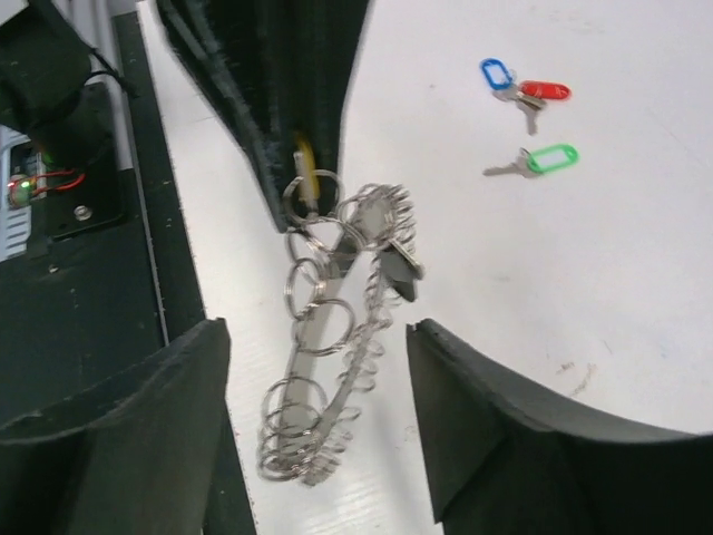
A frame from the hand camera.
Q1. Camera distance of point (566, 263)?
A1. 38.7 cm.

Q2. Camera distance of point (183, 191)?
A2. 43.1 cm.

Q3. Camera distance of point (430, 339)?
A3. 12.4 cm.

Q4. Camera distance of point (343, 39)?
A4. 12.3 cm.

